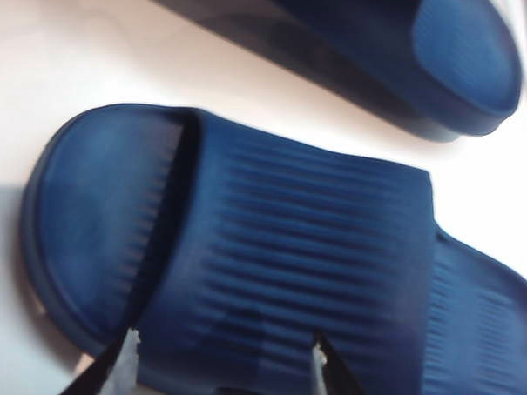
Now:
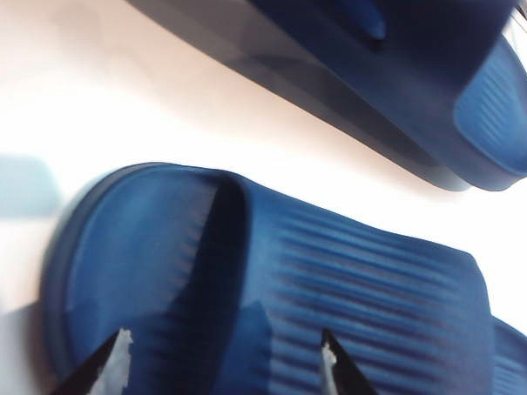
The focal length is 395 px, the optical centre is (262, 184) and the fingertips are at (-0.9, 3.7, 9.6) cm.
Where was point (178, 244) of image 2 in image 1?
[146, 177]
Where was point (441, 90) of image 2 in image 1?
[396, 22]
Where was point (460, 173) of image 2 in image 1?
[439, 119]
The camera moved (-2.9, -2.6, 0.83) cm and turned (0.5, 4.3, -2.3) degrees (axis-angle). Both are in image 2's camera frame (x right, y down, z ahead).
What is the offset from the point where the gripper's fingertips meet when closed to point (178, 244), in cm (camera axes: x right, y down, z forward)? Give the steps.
Match in image 1: (146, 177)
Lens distortion: small
With the camera's turn undone = (146, 177) rotated by (-0.5, -4.3, 2.3) degrees = (113, 175)
Parallax in y = 175 − 244 = -69 px
Pixels from centre = 175 − 184 = -9 px
Depth = (focal length × move down − pixels from centre × move ahead) / parallax = (395 × (-2.6) − (-9) × 0.83) / (-69) = (-1027 − (-7.47)) / (-69) = -1019.53 / (-69) = 14.8 cm
Right of the camera = (x − centre x) × depth / focal length = (178 − 262) × 14.8 / 395 = -3.1 cm
Down from the camera = (y − centre y) × depth / focal length = (244 − 184) × 14.8 / 395 = 2.2 cm
From the fingertips = (right, down, depth) − fingertips = (-3.1, 2.2, 14.8) − (-0.9, 3.7, 9.6) = (-2.2, -1.5, 5.2) cm
Between the fingers? no
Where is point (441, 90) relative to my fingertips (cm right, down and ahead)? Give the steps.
Match in image 1: (396, 22)
Lens distortion: small
With the camera's turn undone = (396, 22) rotated by (-0.5, -4.3, 2.3) degrees = (369, 34)
Parallax in x = 369 − 441 = -72 px
Pixels from centre = 369 − 262 = 107 px
Depth = (focal length × move right − pixels from centre × move ahead) / parallax = (395 × (-2.9) − 107 × 0.83) / (-72) = (-1145.5 − 88.81) / (-72) = -1234.31 / (-72) = 17.1 cm
Right of the camera = (x − centre x) × depth / focal length = (441 − 262) × 17.1 / 395 = 7.7 cm
Down from the camera = (y − centre y) × depth / focal length = (90 − 184) × 17.1 / 395 = -4.1 cm
From the fingertips = (right, down, depth) − fingertips = (7.7, -4.1, 17.1) − (-0.9, 3.7, 9.6) = (8.6, -7.8, 7.5) cm
Between the fingers? no
